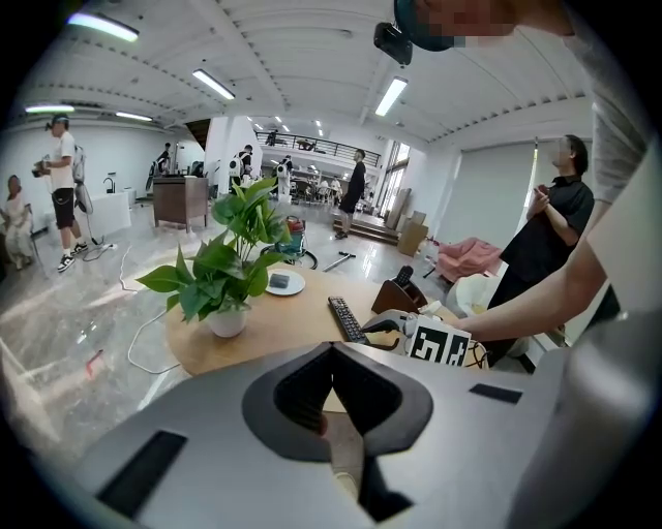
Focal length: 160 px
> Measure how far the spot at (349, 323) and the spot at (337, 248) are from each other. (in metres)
2.14 metres.
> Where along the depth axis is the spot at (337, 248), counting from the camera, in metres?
2.48 metres.
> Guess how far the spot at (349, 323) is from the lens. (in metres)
0.39 metres.
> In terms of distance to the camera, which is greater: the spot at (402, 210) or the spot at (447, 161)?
The spot at (402, 210).
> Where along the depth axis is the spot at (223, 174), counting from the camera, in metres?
3.50 metres.
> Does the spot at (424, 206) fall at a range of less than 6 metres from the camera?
Yes.
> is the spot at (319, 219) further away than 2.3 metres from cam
Yes.
